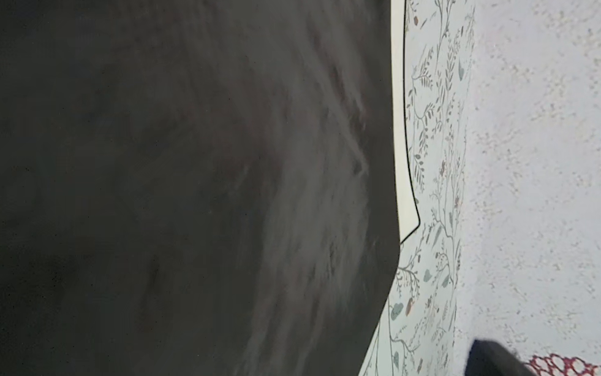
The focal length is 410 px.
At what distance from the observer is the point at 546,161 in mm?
495

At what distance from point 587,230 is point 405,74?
1.183 ft

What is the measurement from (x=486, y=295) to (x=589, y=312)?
12.1 centimetres

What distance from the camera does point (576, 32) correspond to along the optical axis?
41.3 cm

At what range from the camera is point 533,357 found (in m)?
0.649

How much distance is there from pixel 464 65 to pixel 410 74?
0.148 m

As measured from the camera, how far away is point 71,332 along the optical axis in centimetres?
10.2

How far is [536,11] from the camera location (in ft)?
1.379

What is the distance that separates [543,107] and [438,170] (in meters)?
0.164

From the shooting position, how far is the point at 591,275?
0.537 meters

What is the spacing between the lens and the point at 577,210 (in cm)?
50.5

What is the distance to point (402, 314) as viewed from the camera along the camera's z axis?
39.7 cm

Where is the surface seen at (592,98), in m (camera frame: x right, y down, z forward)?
(0.300, -0.089, 0.435)

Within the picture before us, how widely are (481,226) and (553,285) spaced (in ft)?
0.353

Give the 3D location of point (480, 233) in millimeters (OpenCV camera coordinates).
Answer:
(243, 54, 592)

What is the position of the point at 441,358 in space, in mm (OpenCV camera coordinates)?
(182, 204, 586)

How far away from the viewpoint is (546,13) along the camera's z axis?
1.366 feet
